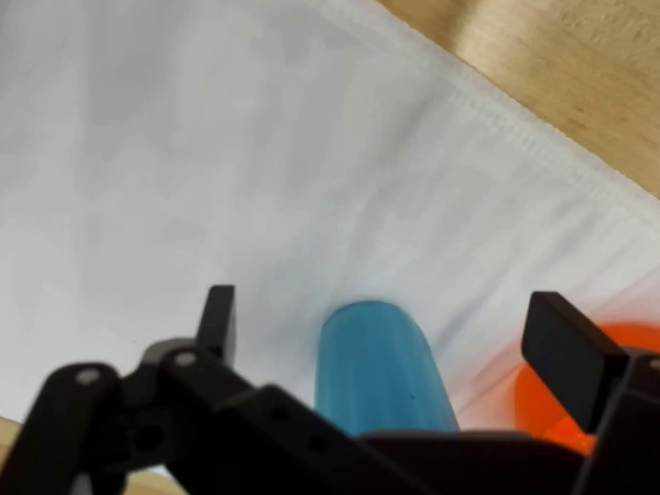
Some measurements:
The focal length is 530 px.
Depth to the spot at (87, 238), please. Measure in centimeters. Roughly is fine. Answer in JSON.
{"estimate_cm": 25}
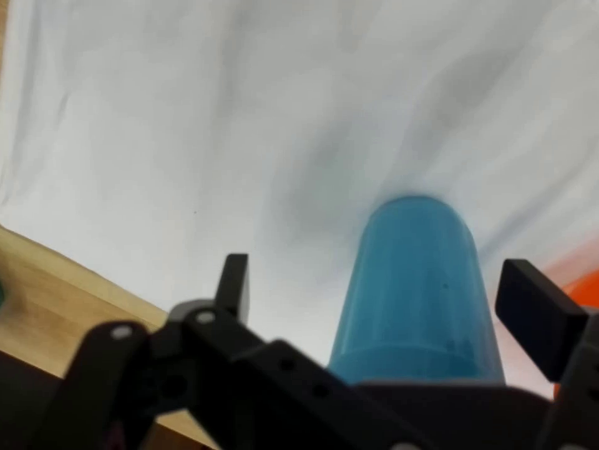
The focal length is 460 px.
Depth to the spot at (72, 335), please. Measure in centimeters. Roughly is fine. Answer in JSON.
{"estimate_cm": 42}
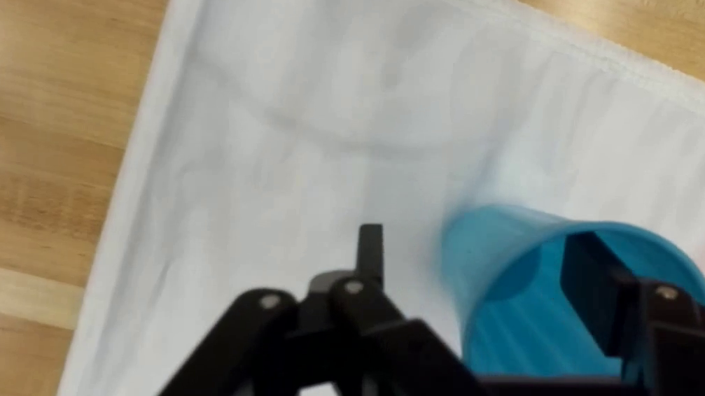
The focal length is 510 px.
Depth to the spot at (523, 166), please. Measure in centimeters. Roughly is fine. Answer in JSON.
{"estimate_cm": 25}
